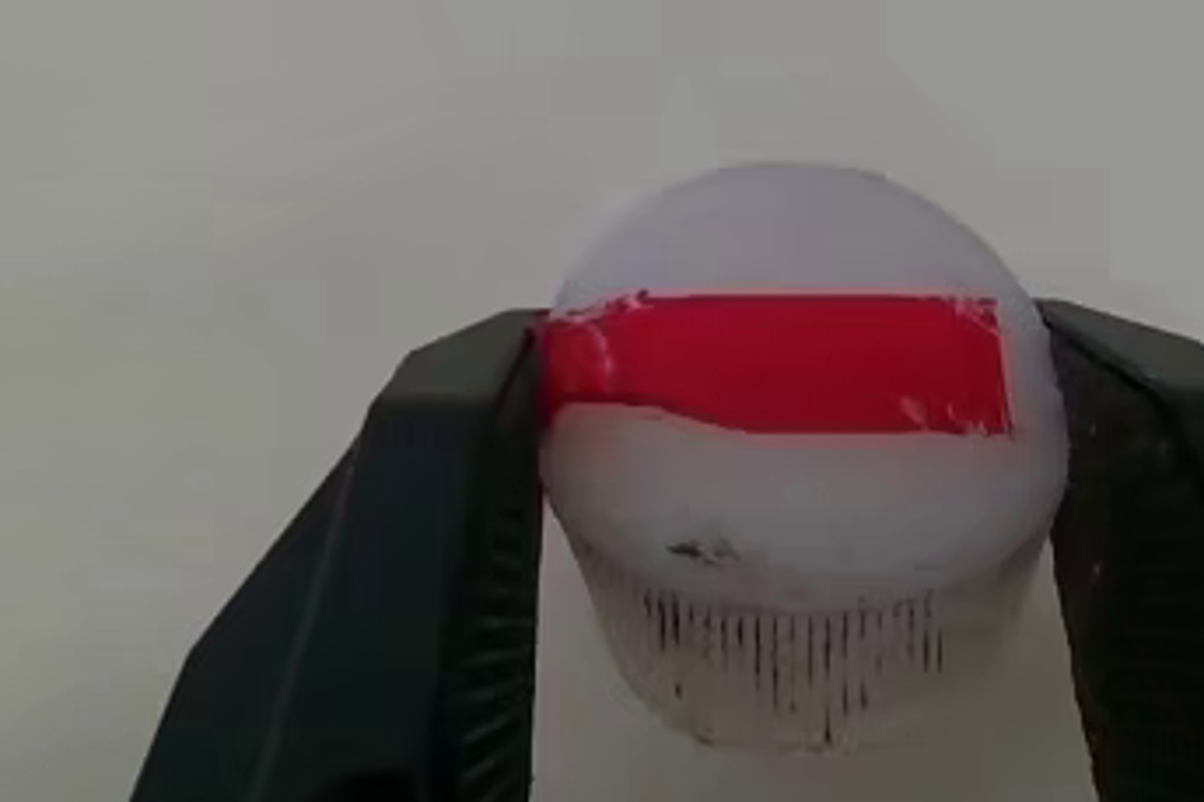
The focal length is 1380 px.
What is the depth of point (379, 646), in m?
0.064
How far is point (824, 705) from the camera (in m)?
0.085
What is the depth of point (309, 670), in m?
0.063
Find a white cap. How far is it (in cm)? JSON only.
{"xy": [803, 558], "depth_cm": 7.9}
